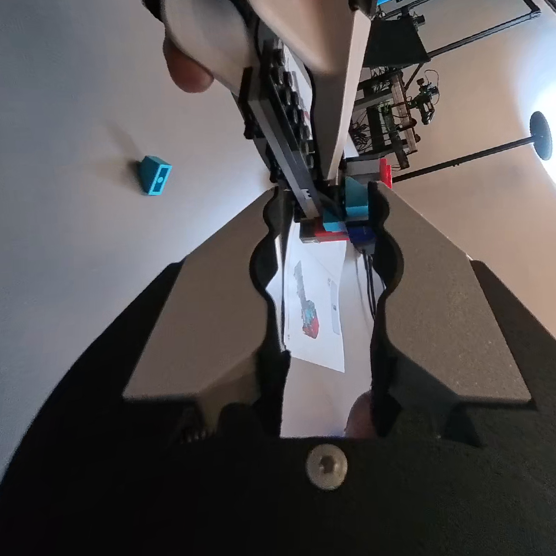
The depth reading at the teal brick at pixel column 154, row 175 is 168 mm.
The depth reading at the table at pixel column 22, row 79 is 130 mm.
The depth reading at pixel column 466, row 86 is 3283 mm.
